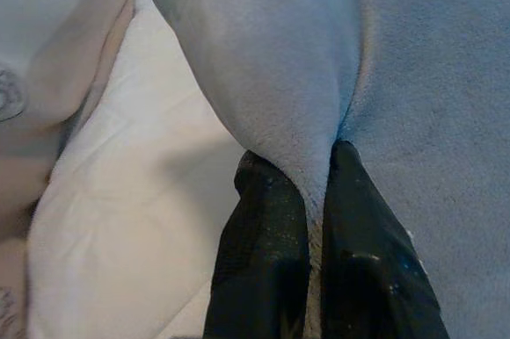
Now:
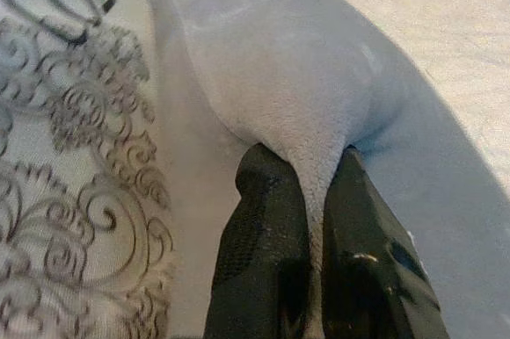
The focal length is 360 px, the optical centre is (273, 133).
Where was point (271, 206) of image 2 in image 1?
on the gripper
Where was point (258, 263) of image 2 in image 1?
on the gripper
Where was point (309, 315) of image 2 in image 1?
on the gripper
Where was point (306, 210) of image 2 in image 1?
on the gripper
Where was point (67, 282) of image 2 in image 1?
out of view
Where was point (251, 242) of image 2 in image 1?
on the gripper
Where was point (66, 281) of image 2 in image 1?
out of view
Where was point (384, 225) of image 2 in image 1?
on the gripper
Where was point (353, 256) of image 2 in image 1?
on the gripper
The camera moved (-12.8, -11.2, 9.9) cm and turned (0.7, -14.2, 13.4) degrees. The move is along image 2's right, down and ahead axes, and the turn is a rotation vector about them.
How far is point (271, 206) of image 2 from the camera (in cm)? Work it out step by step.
In image 1: it moves with the camera, so can't triangulate
Depth ≈ 6.8 cm
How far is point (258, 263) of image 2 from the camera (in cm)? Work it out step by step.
In image 1: it moves with the camera, so can't triangulate
Depth ≈ 5.9 cm
